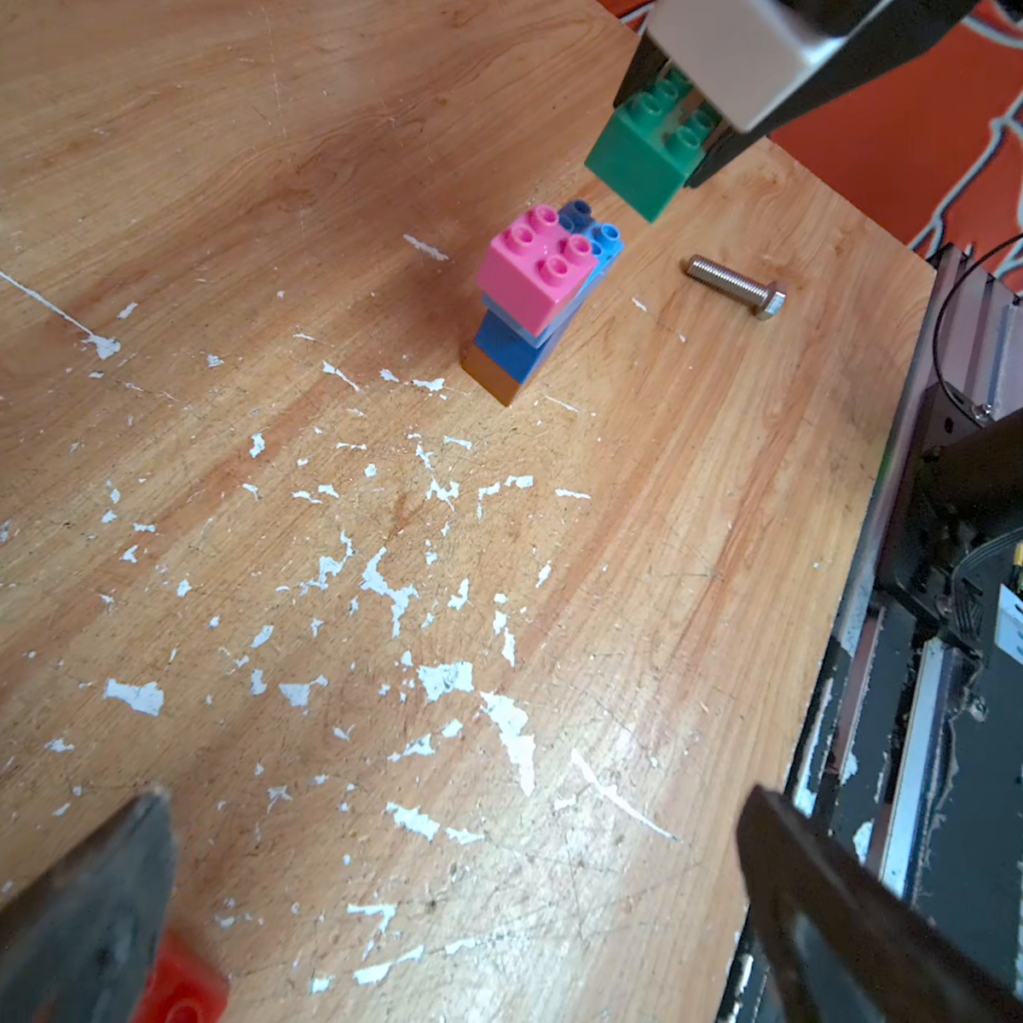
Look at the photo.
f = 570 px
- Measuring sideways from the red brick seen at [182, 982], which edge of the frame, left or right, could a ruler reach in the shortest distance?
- Left
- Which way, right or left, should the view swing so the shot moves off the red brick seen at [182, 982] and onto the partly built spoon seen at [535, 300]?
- Right
